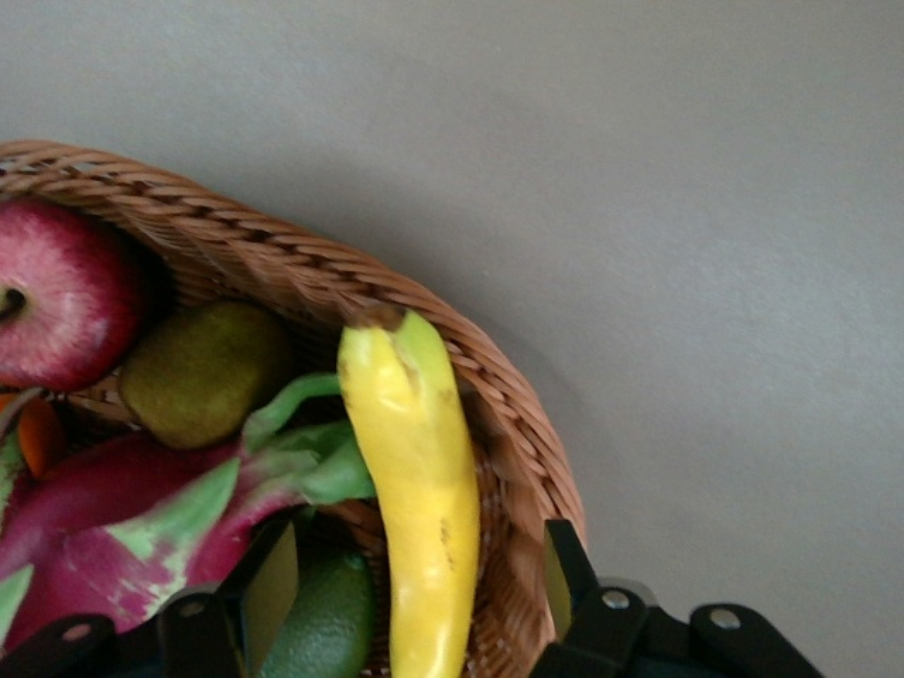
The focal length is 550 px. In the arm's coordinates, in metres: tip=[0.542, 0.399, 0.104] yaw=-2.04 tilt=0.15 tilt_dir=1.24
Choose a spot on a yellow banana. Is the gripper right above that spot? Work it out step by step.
Yellow banana: at (417, 482)
Where the gripper would land: (435, 502)
Gap right in the picture ≈ -0.005 m
Gap up in the picture ≈ 0.008 m
Picture right, in the arm's axes = (cos(yaw), sin(yaw)) = (cos(-2.04), sin(-2.04)) = (-0.452, -0.892)
Picture up, in the arm's axes = (-sin(yaw), cos(yaw)) = (0.892, -0.452)
Move = gap right × picture right + gap up × picture up = -0.005 × (-0.452, -0.892) + 0.008 × (0.892, -0.452) = (0.009, 0.001) m
New position = tip + move = (0.542, 0.399) + (0.009, 0.001) = (0.551, 0.400) m
Length of the move = √(0.009² + 0.001²) = 0.009 m
Lined up (within 0.02 m)? 0.009 < 0.02, so yes
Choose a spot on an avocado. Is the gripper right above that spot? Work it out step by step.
Avocado: at (318, 622)
Where the gripper would land: (435, 502)
Gap right in the picture ≈ -0.052 m
Gap up in the picture ≈ -0.060 m
Picture right, in the arm's axes = (cos(yaw), sin(yaw)) = (cos(-2.04), sin(-2.04)) = (-0.452, -0.892)
Picture up, in the arm's axes = (-sin(yaw), cos(yaw)) = (0.892, -0.452)
Move = gap right × picture right + gap up × picture up = -0.052 × (-0.452, -0.892) + (-0.060) × (0.892, -0.452) = (-0.030, 0.074) m
New position = tip + move = (0.542, 0.399) + (-0.030, 0.074) = (0.512, 0.473) m
Length of the move = √((-0.030)² + 0.074²) = 0.080 m
Lined up (within 0.02 m)? 0.080 ≥ 0.02, so no
